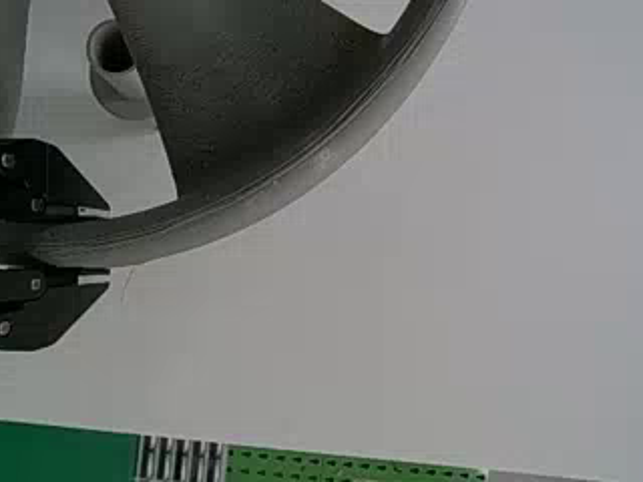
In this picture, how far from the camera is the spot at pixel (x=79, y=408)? Around 36.0 cm
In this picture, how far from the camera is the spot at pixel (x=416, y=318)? Around 39.1 cm
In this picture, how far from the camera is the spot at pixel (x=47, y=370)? Around 35.8 cm
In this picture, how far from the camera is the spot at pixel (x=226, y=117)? Around 14.0 cm
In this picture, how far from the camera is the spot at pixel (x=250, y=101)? Around 14.1 cm
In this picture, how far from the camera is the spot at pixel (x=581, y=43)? Around 40.4 cm
